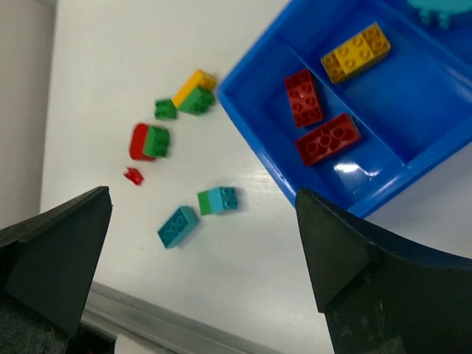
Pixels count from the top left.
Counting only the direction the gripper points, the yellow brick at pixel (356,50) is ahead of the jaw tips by 22 centimetres.
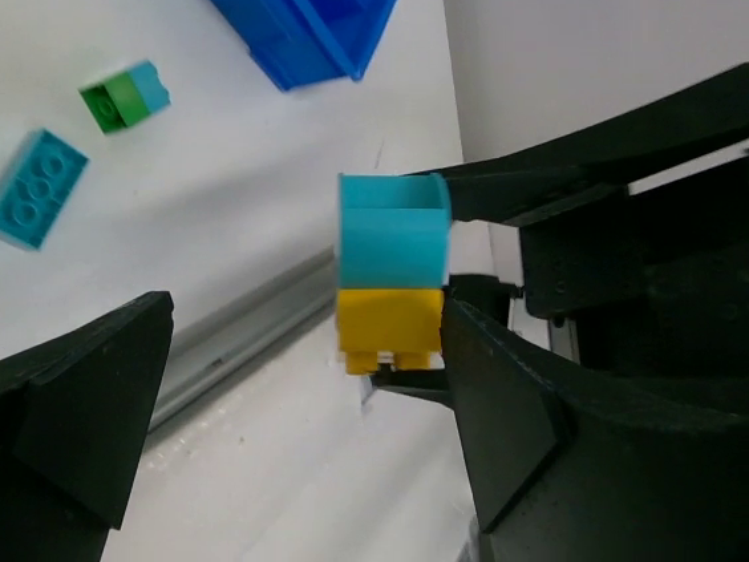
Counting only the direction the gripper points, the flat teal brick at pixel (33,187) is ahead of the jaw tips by 13 centimetres.
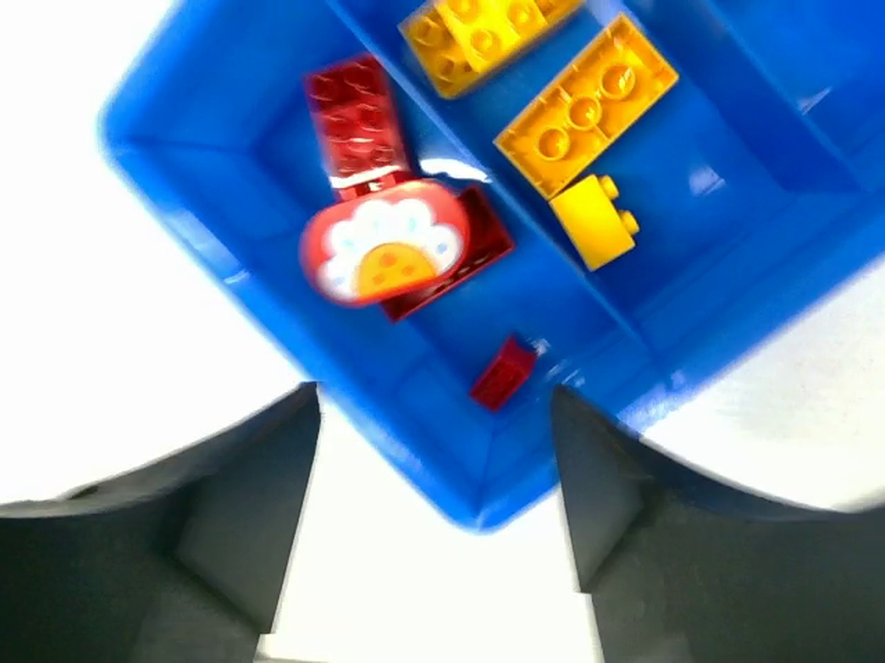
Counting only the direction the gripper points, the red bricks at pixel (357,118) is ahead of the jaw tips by 13 centimetres.
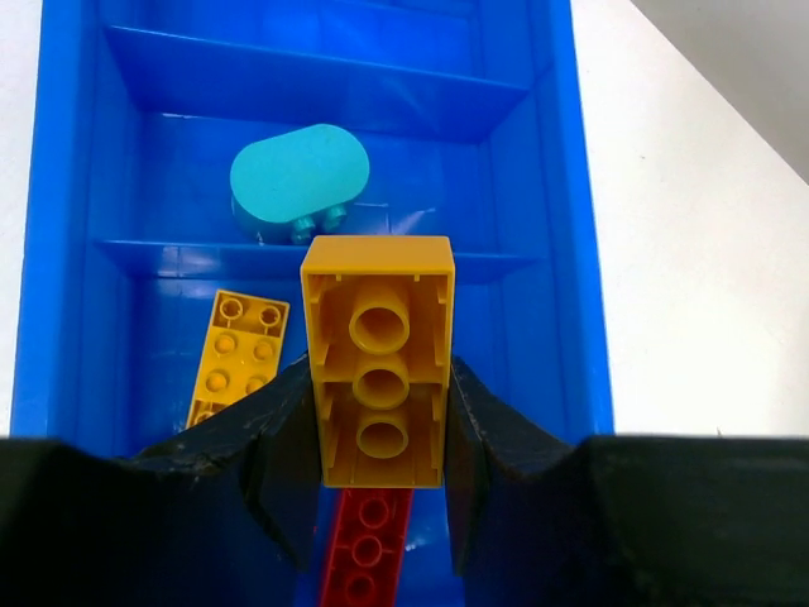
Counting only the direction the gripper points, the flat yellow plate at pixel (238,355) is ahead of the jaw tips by 4 centimetres.
